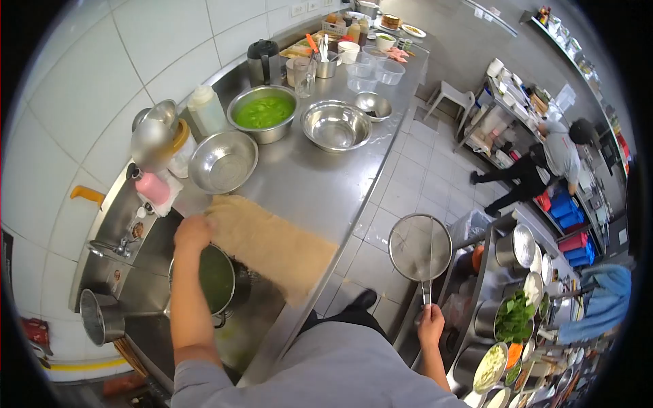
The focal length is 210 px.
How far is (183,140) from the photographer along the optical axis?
0.490 m

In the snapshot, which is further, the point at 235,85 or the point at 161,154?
the point at 235,85

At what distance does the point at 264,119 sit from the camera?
646mm

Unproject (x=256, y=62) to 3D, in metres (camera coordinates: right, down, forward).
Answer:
(-0.234, -0.510, 0.585)

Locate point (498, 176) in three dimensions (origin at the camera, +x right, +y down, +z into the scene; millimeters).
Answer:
(2220, -385, 1940)

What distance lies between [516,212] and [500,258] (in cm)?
21.2

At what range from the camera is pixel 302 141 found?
726mm

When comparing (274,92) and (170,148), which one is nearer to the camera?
(170,148)

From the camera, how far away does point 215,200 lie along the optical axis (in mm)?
579

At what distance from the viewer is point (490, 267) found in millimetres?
628

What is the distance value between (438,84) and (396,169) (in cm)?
165.7

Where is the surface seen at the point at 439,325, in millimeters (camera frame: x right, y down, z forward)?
(309, 313, 426)

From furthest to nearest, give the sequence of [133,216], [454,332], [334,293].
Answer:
1. [334,293]
2. [454,332]
3. [133,216]

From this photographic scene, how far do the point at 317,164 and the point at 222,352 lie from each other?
0.911m

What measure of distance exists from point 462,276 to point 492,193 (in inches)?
63.49

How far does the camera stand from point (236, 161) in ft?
2.094

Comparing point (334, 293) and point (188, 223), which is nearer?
point (188, 223)

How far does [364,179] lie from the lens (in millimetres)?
659

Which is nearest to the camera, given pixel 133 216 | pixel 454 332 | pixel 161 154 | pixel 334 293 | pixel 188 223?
pixel 188 223

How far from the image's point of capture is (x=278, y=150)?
28.46 inches

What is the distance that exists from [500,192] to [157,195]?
2.974m

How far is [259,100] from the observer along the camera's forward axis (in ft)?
2.239

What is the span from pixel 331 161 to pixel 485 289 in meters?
0.794
